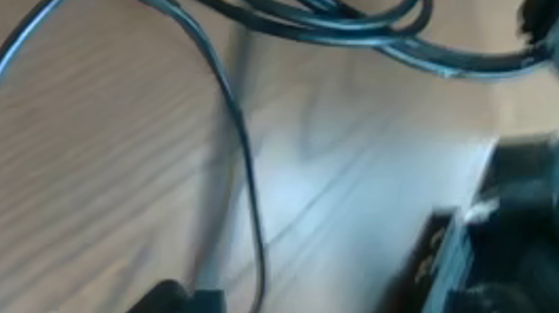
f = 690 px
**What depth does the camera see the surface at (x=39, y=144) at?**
0.270 meters

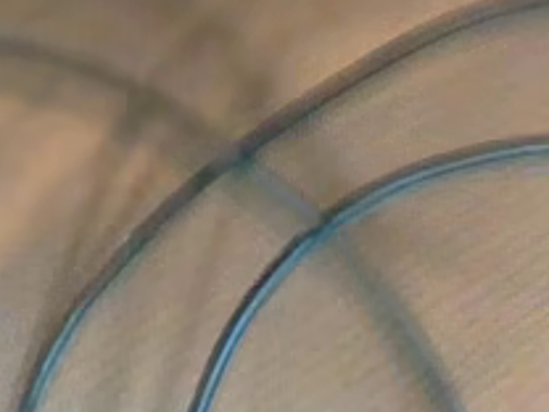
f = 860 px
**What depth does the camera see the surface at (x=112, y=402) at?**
0.254 meters

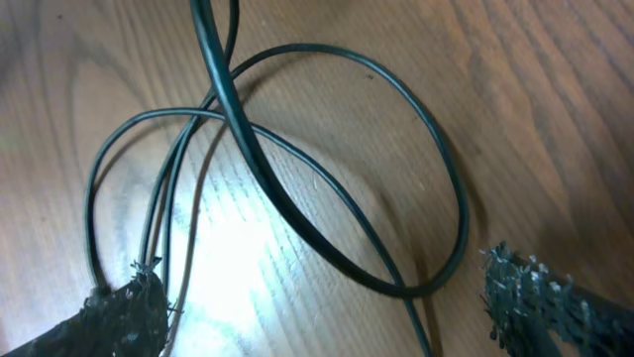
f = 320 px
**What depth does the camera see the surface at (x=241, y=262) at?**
0.200 meters

